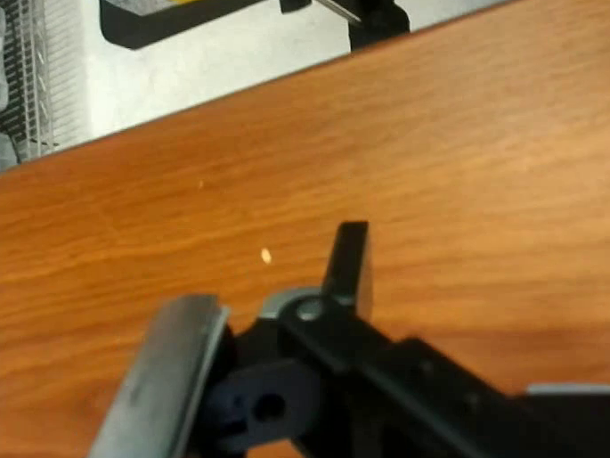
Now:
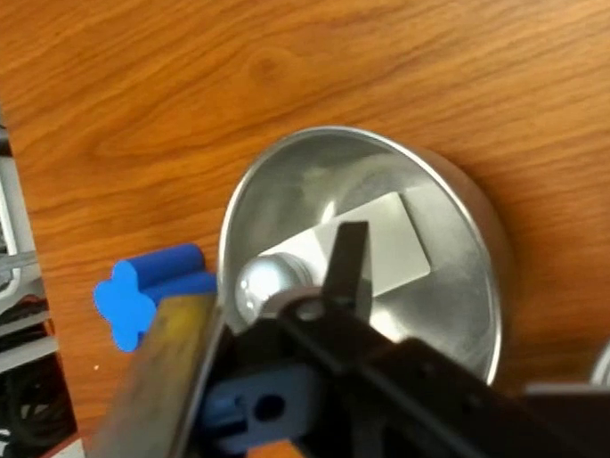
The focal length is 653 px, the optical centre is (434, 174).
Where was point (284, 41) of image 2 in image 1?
hidden
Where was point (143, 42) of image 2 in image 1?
[177, 292]
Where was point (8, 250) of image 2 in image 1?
out of view
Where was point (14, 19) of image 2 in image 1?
[24, 227]
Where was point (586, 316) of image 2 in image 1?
out of view
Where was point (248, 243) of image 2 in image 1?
out of view
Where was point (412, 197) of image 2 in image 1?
out of view
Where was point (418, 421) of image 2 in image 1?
on the gripper
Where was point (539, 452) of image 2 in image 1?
on the gripper
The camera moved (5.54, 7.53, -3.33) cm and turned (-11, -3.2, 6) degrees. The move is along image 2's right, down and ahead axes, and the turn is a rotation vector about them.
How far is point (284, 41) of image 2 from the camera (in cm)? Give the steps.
In image 1: hidden, so can't triangulate
Estimated depth ≈ 29.7 cm
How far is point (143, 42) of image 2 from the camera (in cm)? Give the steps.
In image 1: (177, 292)
Lens distortion: small
With the camera's turn undone = (177, 292) rotated by (11, 3.2, -6) degrees = (229, 188)
Parallax in y = 188 − 42 = 146 px
Pixels from centre = 188 − 174 = 14 px
Depth = (focal length × move down − pixels from centre × move ahead) / parallax = (653 × 7.53 − 14 × (-3.33)) / 146 = (4917.09 − (-46.62)) / 146 = 4963.71 / 146 = 34.0 cm
